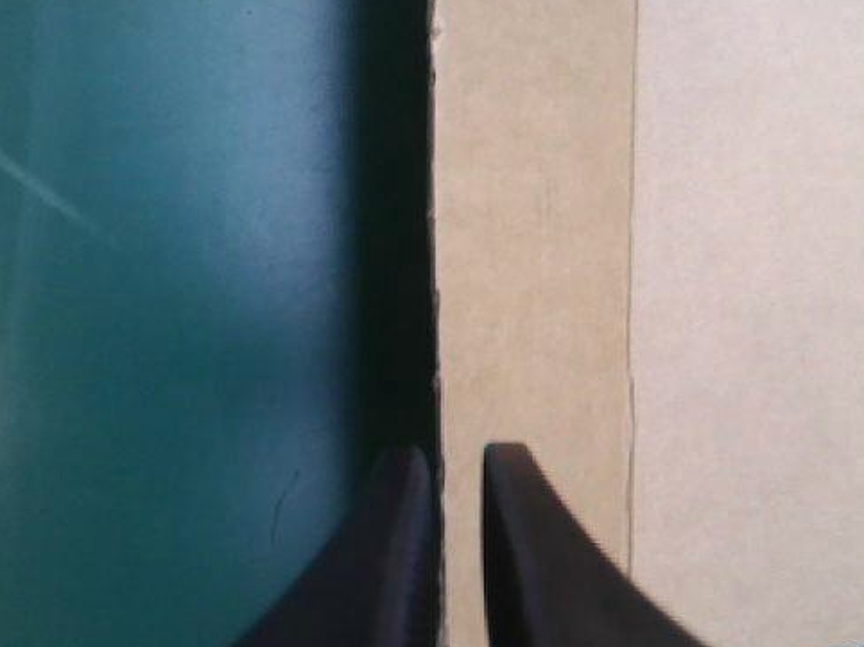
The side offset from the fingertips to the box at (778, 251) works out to 4.0 inches right.
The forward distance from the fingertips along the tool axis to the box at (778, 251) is 6.3 inches.
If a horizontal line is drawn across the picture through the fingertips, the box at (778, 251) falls above it.
